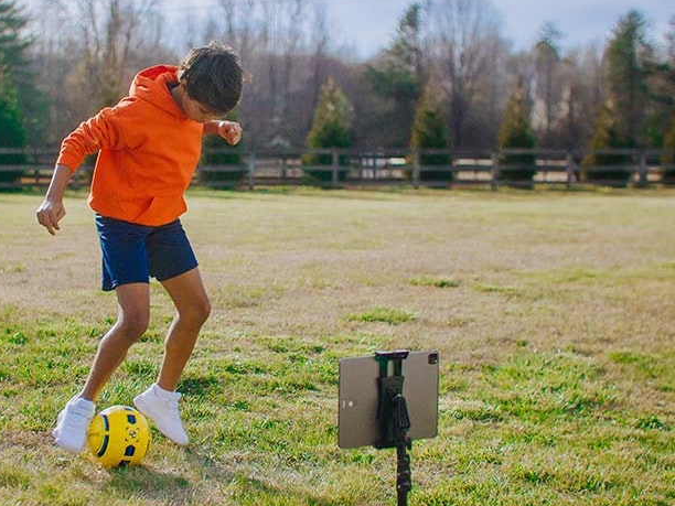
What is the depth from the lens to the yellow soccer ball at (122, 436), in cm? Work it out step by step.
Edges: (87, 437), (151, 437)
Real size parallel to the image plane ≈ 27.9 cm
Size in the image = 151 - 87 = 64 px
Focal length ≈ 880 px
Distance from the camera = focal length · real size / size in the image = 880 · 27.9 / 64 = 383.6 cm
